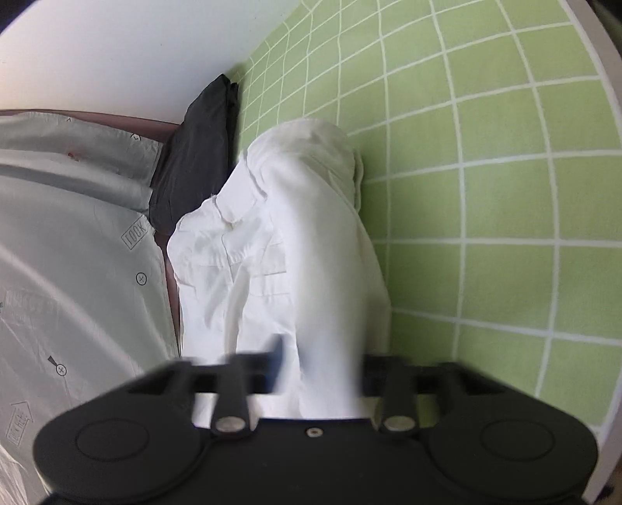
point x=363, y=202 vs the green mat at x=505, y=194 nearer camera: the green mat at x=505, y=194
